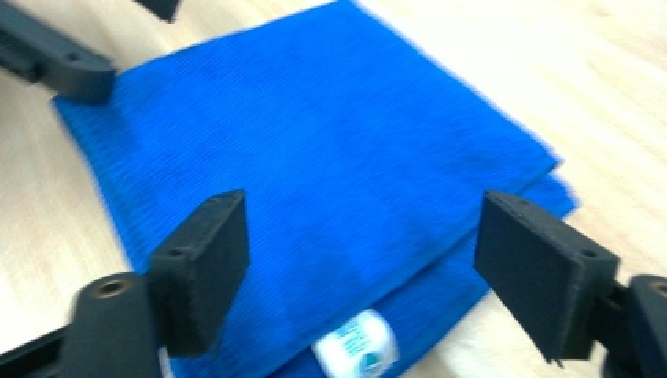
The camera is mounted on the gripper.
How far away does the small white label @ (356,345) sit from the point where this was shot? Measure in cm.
10.3 cm
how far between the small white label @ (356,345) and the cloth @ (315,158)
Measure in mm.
73 mm
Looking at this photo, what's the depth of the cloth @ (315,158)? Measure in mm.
142 mm
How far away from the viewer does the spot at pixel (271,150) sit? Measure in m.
0.143 m
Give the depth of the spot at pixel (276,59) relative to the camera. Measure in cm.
16.3 cm
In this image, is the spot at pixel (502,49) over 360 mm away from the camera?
No
